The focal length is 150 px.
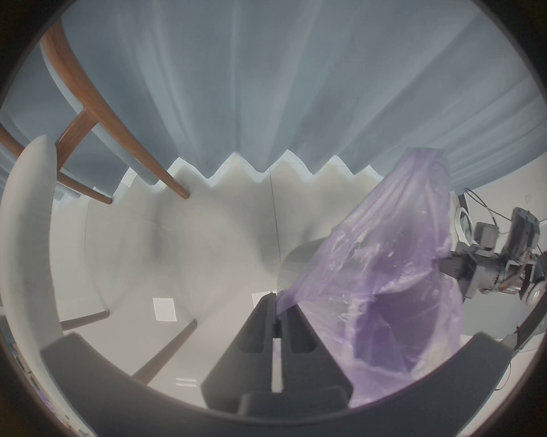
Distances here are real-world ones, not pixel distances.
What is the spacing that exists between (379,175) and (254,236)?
710 millimetres

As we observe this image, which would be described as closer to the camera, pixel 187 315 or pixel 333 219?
pixel 187 315

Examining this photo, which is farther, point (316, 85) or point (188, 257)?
point (188, 257)

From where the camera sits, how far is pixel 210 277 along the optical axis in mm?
425

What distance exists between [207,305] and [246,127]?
53.6 centimetres

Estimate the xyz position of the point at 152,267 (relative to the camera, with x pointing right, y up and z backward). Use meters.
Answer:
(-0.401, -0.161, -0.392)

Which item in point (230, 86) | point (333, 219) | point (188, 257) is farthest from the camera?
point (333, 219)

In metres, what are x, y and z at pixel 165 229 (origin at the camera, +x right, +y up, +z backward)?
(-0.362, -0.036, -0.431)

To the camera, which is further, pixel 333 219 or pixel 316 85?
pixel 333 219

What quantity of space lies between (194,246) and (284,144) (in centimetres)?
43.2

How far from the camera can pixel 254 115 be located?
0.30 m

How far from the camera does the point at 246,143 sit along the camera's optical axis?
1.344ft

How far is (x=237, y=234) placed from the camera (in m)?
0.47

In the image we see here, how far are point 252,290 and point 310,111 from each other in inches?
21.61

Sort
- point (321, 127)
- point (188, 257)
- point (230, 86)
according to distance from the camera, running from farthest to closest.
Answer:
point (188, 257), point (321, 127), point (230, 86)

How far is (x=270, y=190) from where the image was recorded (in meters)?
0.53

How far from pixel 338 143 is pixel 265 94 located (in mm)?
240

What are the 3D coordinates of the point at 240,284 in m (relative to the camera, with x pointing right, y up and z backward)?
(-0.103, -0.205, -0.438)

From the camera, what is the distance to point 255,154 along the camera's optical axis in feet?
1.40

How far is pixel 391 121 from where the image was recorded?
1.040 feet

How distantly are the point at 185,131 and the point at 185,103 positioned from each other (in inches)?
3.41

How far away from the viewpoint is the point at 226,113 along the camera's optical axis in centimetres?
31.0

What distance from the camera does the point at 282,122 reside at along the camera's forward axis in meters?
0.29
